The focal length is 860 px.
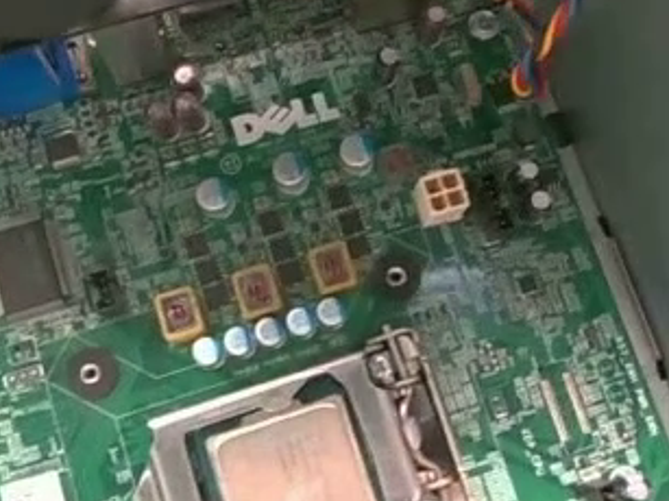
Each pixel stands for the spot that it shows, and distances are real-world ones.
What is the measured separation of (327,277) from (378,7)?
68 mm

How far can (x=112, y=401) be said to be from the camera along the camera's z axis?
200mm

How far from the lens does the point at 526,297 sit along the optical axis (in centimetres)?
20.8

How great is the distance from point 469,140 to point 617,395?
7.2cm

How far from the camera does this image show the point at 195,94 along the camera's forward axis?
0.209 meters

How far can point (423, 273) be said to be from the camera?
20.8 cm

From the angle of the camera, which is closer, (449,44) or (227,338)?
(227,338)

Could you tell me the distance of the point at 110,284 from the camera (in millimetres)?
199

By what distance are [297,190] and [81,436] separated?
76mm

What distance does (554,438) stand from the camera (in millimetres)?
202

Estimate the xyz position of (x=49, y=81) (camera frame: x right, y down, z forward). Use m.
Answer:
(-0.067, -0.040, 0.204)

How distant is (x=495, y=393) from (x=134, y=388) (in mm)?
85

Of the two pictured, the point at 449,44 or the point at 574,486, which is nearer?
the point at 574,486

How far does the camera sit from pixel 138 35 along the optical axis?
192mm

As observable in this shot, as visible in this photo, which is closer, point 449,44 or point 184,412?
point 184,412

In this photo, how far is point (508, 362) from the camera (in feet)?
0.673

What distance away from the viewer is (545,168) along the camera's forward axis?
214 millimetres

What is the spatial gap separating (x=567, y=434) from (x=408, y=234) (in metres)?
0.061

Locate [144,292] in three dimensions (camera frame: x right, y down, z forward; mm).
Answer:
(-45, 10, 205)

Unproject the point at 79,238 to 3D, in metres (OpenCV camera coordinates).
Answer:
(-0.061, -0.003, 0.207)

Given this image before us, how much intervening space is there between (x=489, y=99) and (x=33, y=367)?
0.420 ft
